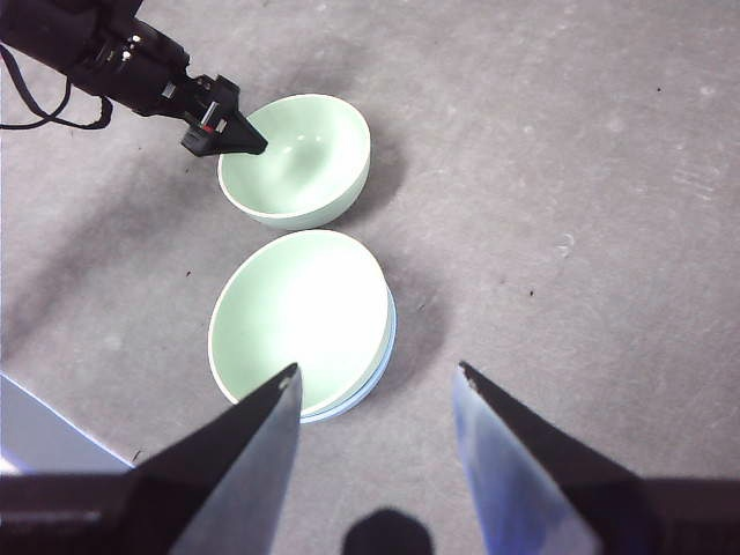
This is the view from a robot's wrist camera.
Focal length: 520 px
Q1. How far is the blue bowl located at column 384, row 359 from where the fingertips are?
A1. My estimate: 9.1 inches.

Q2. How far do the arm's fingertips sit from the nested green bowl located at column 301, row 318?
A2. Roughly 11.2 inches.

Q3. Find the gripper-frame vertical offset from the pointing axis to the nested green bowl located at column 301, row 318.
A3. The gripper should go 4.3 inches down.

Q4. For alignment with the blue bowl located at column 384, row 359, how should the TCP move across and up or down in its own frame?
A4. You'd move 0.2 inches right and 4.4 inches down.

